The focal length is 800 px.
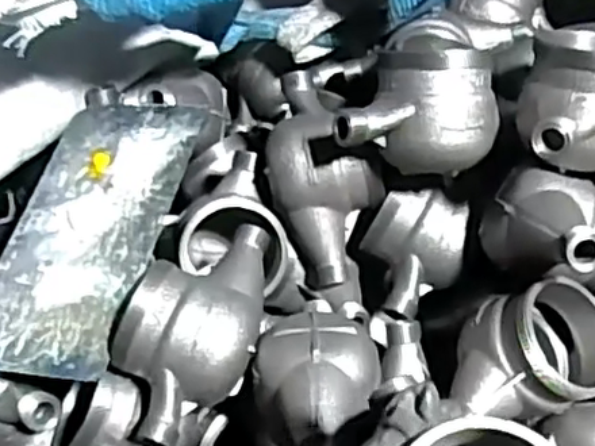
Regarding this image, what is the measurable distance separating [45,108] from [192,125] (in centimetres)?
12.2

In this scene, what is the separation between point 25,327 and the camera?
54.6cm

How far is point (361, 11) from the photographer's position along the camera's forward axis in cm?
85.6

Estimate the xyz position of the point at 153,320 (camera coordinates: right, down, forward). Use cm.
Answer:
(-9.1, 6.2, 50.5)

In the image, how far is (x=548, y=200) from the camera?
0.53 meters

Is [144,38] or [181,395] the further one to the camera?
[144,38]

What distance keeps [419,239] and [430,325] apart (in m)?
0.14

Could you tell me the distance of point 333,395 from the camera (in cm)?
47.9

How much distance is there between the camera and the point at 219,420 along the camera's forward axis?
585 millimetres

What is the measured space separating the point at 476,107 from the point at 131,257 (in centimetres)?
25.7

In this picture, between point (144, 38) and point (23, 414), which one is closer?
point (23, 414)

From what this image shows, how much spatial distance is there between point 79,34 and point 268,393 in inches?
13.55

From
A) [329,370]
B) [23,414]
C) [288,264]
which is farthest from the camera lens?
[288,264]

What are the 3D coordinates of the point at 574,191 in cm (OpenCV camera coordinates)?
(18.3, -2.1, 52.4)

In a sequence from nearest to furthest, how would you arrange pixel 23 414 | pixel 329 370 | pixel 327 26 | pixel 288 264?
pixel 329 370 → pixel 23 414 → pixel 288 264 → pixel 327 26

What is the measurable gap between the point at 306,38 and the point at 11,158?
0.27 meters

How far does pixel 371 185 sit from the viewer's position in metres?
0.57

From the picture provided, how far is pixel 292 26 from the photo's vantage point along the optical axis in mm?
715

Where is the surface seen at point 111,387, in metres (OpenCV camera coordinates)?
(-0.124, 0.109, 0.534)

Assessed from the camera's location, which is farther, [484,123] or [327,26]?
[327,26]

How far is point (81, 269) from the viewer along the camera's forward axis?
0.57m

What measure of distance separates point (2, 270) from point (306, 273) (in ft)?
0.73

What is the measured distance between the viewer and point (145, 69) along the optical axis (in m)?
0.72
